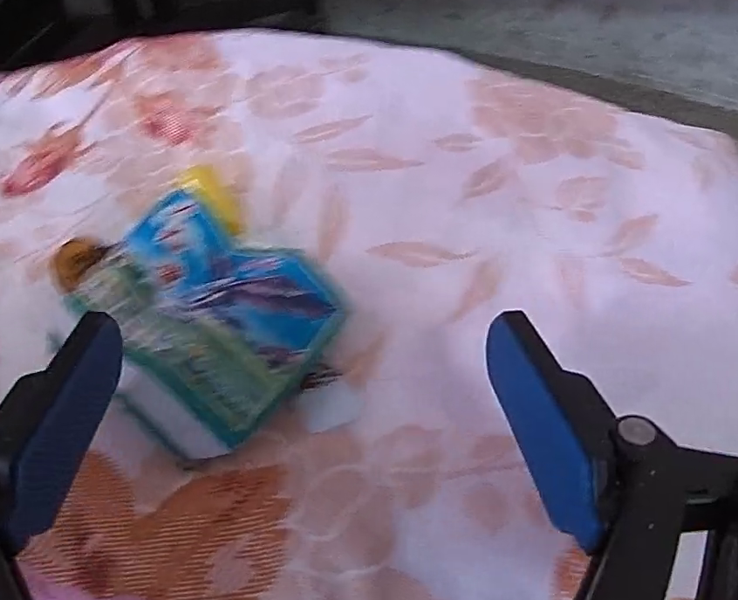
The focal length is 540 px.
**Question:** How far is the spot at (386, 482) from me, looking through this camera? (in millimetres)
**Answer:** ~133 mm

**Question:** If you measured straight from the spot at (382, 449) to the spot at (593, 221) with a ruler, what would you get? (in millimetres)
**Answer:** ~107 mm

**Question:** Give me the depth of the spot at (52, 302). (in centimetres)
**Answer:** ~15.4 cm

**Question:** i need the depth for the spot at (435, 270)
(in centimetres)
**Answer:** ~17.3 cm

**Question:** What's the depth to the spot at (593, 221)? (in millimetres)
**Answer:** ~178 mm

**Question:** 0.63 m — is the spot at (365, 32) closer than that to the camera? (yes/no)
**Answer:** no

